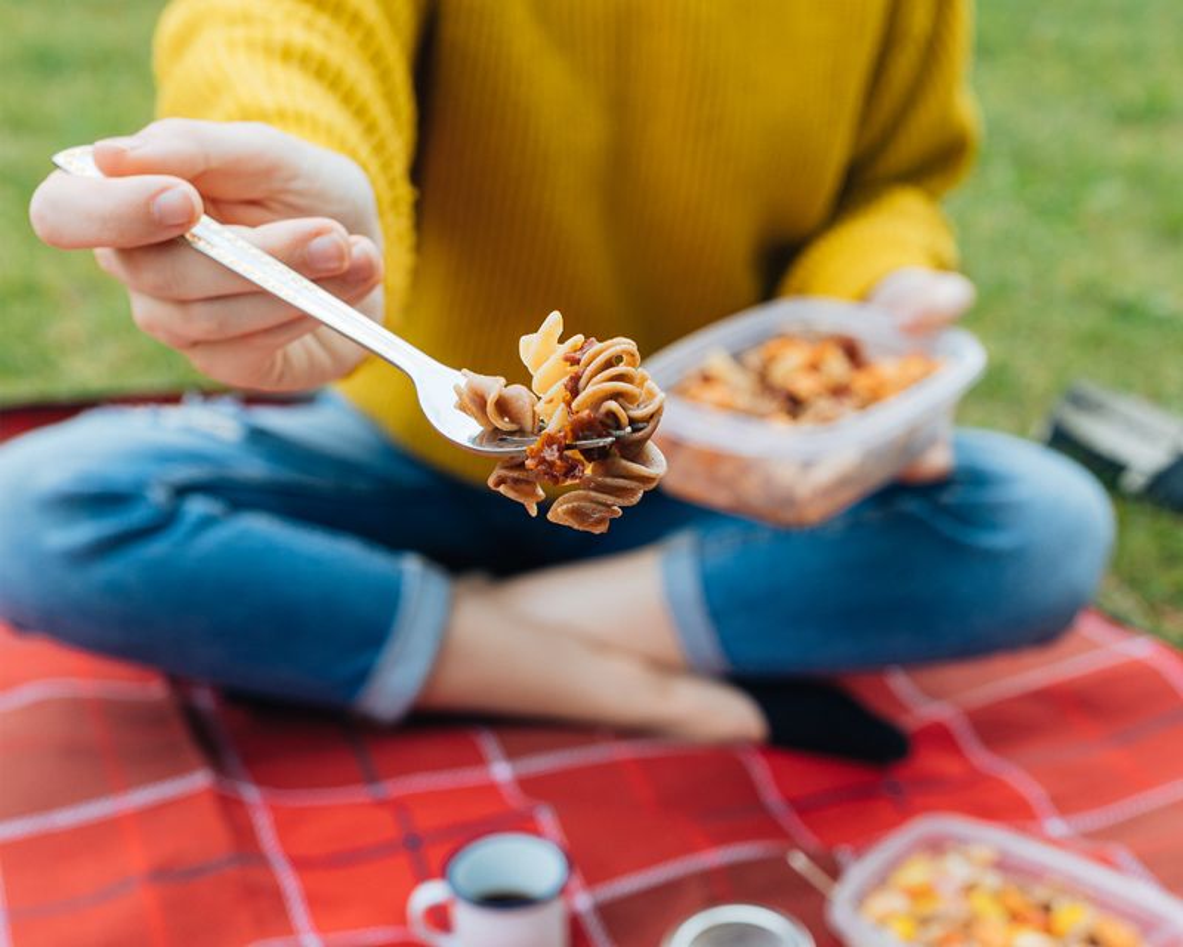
The true width of the clear plastic container at [805, 450] is 10.5 cm.
From one end to the other, the clear plastic container at [805, 450] is roughly 15.6 cm.
The object referred to as the metal fork is roughly 20.6 cm long.
